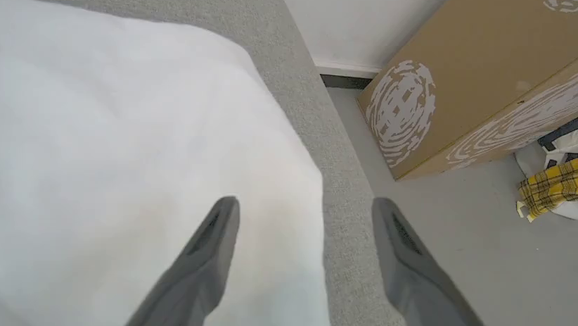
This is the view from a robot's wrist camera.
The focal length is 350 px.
checking depth order, point column 387, row 113 or point column 17, row 274 nearer the camera? point column 17, row 274
So which is further, point column 470, row 208 or point column 412, row 63? point column 470, row 208
Which is closer: point column 266, row 286, point column 342, row 70? point column 266, row 286
What distance separates point column 399, row 188 from the camera? Give it in cm. No need to be exact. Digits only. 84
